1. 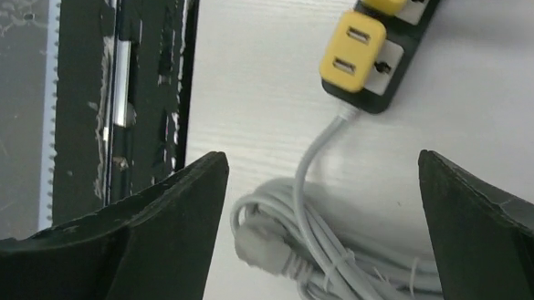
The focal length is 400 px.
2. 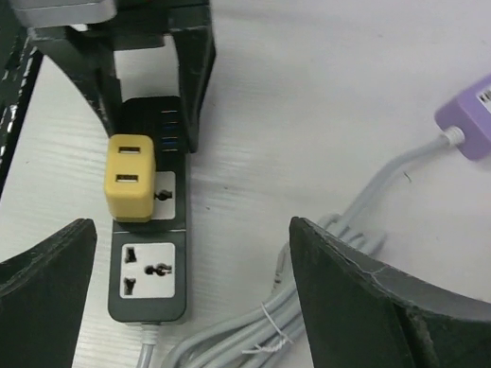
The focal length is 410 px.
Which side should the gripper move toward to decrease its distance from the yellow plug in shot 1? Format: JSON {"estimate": "right"}
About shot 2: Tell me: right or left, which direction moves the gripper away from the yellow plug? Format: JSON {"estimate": "right"}
